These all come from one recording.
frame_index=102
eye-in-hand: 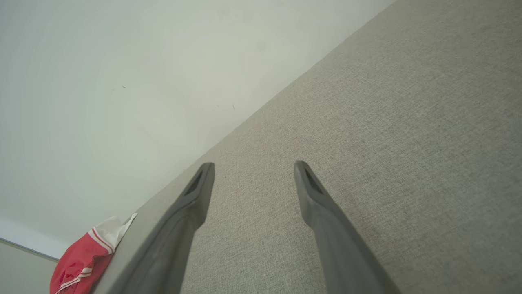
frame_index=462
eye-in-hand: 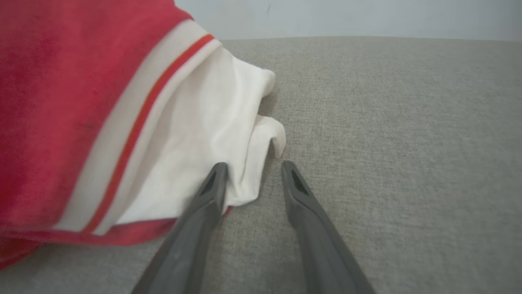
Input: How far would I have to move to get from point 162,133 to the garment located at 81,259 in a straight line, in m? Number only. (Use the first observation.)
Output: 0.396
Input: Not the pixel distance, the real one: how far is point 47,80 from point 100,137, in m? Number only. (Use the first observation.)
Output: 0.203
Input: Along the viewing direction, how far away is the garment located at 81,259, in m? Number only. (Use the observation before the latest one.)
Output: 0.430
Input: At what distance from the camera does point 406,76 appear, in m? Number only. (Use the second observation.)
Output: 0.154
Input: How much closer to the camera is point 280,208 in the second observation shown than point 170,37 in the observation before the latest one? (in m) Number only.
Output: 0.403
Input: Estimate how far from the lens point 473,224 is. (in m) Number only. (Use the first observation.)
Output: 0.115
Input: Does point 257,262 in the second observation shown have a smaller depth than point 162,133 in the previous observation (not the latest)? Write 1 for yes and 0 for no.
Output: 1
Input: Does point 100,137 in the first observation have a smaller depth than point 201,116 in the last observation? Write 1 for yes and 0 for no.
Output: 0
